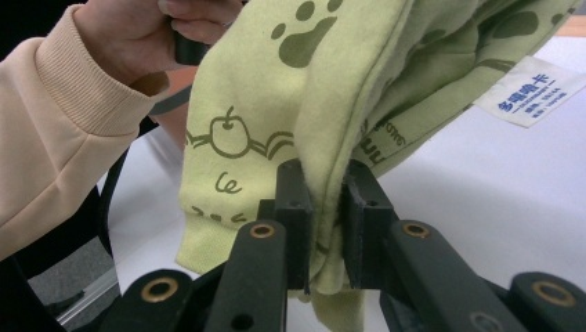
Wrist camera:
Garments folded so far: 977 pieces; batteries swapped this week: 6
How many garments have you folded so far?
977 pieces
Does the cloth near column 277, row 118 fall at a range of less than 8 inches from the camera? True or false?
True.
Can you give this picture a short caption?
Gripper holding a printed green garment
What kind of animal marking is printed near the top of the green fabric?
A dark green paw print is printed there.
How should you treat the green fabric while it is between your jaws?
Grip it firmly without yanking.
